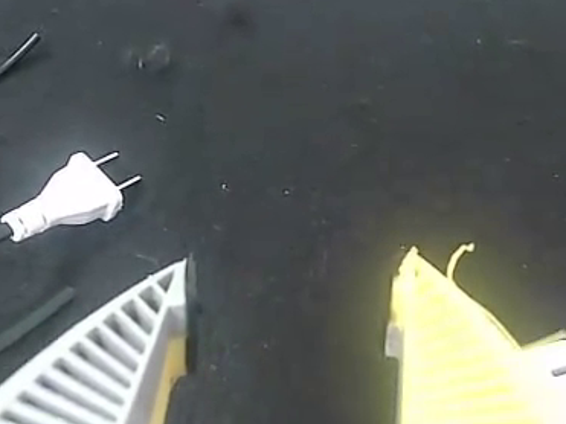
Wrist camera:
the surface at x=553, y=249 / the surface at x=322, y=202 distance (meters) = 0.081
closer to camera (the surface at x=86, y=11 vs the surface at x=83, y=176) = surface at x=83, y=176
distance from camera to the surface at x=209, y=311 (meters) = 0.225
